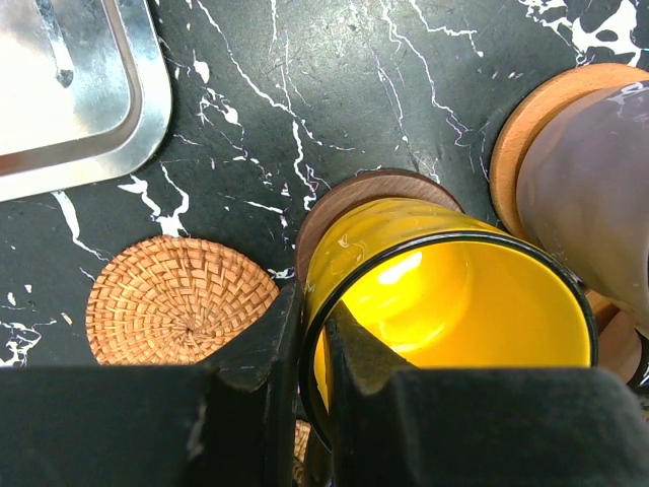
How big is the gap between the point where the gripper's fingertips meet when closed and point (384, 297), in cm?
5.1

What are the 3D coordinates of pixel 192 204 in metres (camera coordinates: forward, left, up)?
(0.192, 0.060, 0.020)

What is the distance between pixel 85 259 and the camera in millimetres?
199

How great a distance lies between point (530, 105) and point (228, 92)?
13.4 cm

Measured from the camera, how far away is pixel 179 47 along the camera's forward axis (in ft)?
0.552

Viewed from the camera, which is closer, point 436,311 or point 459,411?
point 459,411

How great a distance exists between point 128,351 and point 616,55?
0.906ft

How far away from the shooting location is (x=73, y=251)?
19.7cm

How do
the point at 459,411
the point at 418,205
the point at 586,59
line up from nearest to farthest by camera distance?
the point at 459,411
the point at 418,205
the point at 586,59

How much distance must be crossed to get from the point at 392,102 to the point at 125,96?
0.118 metres

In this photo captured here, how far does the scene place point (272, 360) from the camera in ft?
0.263

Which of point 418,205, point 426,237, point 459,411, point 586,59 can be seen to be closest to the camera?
point 459,411

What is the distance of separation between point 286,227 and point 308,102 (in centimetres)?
5.9

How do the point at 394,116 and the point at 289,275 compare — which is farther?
the point at 289,275

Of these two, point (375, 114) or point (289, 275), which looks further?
point (289, 275)

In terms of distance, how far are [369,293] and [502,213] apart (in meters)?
0.076

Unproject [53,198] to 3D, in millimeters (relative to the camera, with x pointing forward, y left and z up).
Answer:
(188, 126, 23)

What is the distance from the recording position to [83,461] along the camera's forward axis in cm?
2.9

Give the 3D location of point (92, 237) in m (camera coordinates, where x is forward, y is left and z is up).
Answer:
(0.195, 0.111, 0.004)

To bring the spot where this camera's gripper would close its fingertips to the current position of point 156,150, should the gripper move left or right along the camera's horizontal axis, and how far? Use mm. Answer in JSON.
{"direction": "left", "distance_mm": 69}

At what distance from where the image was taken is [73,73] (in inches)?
6.64

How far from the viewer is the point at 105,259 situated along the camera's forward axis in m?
0.199

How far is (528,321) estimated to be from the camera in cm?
13.8

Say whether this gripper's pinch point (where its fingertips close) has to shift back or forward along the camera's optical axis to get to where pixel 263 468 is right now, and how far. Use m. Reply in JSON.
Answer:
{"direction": "back", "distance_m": 0.082}

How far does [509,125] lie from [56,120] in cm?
20.3

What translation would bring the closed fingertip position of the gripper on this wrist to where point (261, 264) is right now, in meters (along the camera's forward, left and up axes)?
(0.054, 0.027, 0.009)

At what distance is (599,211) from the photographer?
4.91 inches
